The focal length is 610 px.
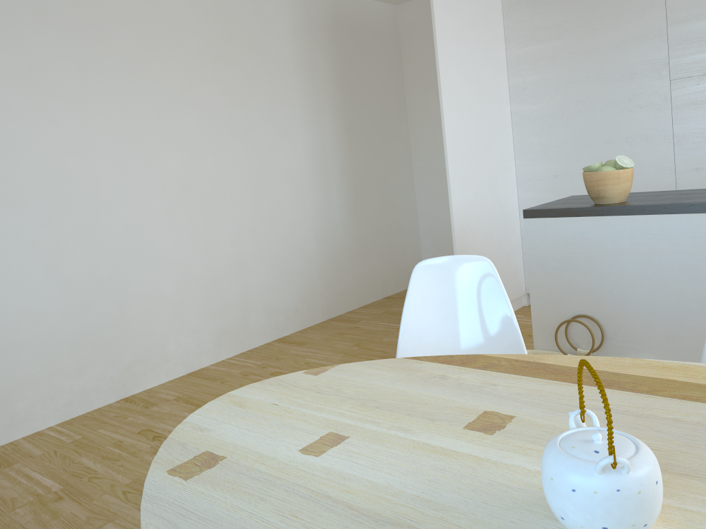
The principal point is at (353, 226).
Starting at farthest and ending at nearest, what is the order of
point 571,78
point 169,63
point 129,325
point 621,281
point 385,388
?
point 571,78 > point 169,63 > point 129,325 > point 621,281 > point 385,388

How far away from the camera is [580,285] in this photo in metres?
2.62

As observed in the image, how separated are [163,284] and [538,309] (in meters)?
2.32

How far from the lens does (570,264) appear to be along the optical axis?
8.65ft

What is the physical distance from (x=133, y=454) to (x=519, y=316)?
281 cm

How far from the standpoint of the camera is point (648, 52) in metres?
3.95

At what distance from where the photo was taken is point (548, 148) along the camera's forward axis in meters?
4.47

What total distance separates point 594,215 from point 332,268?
2818mm

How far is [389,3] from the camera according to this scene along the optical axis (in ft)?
18.8

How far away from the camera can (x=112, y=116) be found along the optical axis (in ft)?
11.9

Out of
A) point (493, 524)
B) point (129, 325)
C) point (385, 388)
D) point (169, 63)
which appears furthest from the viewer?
point (169, 63)

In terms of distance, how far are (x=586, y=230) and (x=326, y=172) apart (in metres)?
2.78

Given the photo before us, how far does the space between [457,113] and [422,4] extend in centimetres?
210

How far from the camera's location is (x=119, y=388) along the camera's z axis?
3630mm

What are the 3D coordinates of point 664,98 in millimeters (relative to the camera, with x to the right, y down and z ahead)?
(2008, -824, 3928)

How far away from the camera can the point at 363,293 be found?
5373 millimetres

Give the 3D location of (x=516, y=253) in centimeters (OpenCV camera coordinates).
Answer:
(125, 21, 464)

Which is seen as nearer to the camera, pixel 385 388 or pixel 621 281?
pixel 385 388

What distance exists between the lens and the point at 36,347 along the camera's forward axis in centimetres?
328

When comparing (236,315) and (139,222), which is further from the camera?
(236,315)

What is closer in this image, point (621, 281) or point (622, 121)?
point (621, 281)

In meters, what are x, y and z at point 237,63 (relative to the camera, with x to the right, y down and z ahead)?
(-0.82, -1.16, 4.35)

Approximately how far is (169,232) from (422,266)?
236cm
